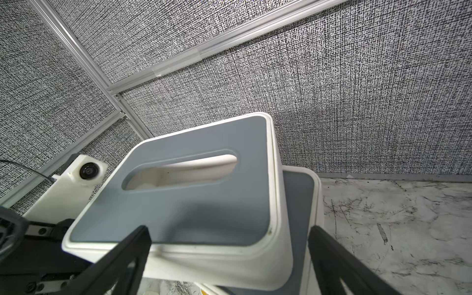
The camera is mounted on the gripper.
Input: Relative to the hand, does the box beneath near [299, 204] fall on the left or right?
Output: right
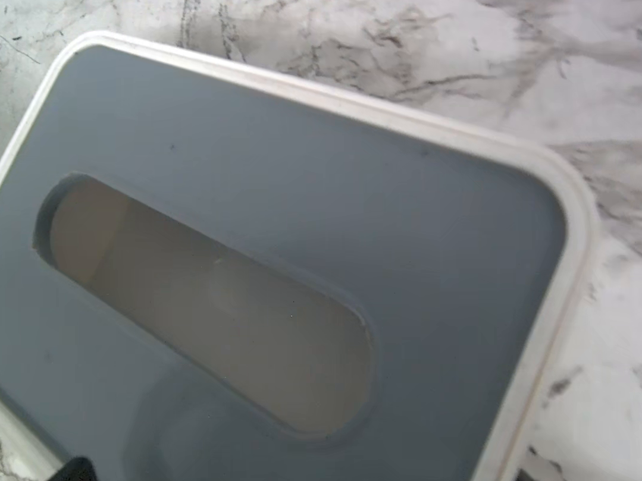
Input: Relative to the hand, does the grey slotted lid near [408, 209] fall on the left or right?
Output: right
